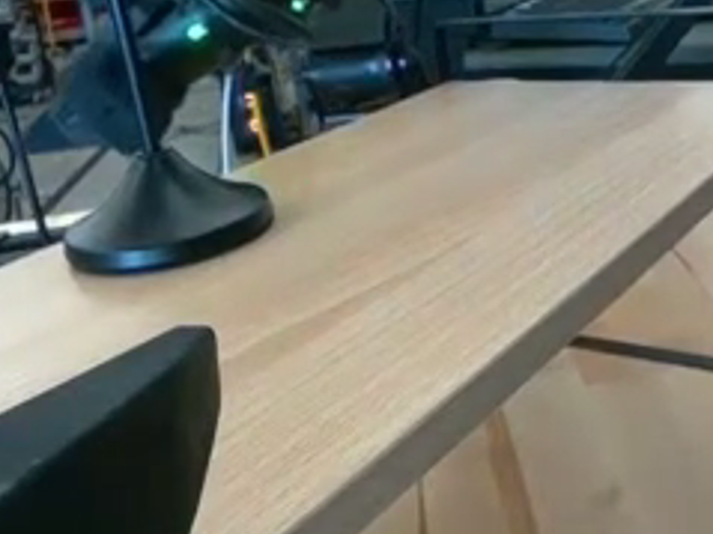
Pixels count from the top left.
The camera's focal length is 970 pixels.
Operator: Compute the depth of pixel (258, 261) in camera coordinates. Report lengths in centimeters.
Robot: 29.3 cm.
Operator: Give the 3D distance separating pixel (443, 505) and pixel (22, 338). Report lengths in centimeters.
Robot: 20.5 cm.
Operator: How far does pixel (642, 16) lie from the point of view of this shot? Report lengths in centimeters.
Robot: 79.0 cm.
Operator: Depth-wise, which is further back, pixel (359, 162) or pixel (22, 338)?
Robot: Pixel (359, 162).
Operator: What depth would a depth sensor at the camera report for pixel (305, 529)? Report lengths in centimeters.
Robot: 17.3 cm.
